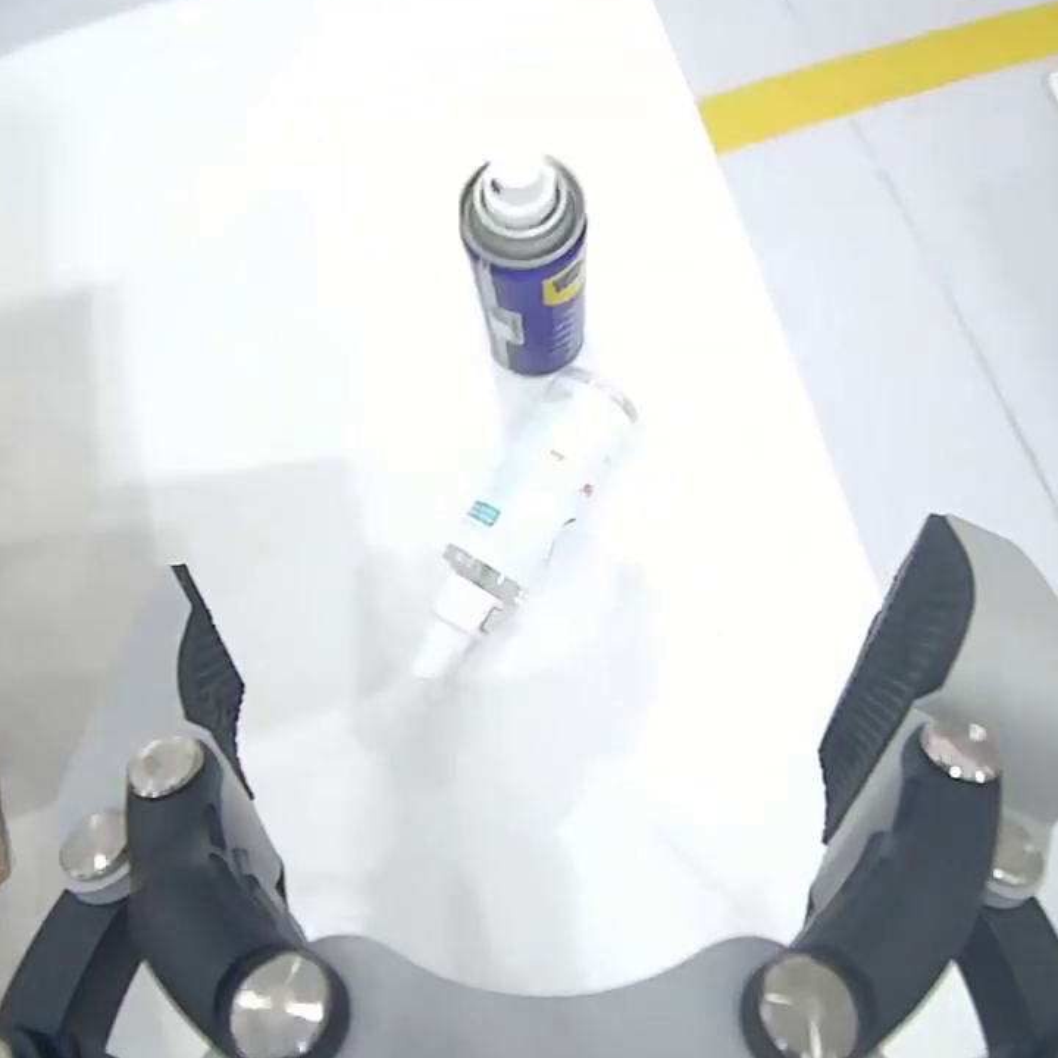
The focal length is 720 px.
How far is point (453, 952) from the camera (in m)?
0.274
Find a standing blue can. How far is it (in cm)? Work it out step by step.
Pixel: (528, 269)
Opposite edges: (470, 266), (585, 266)
Size in the image = 585 - 470 = 115 px
Physical size: about 4.0 cm
Distance from the camera = focal length * physical size / size in the image = 720 * 4.0 / 115 = 25.0 cm
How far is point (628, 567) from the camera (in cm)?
30.7
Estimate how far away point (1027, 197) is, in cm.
101.5
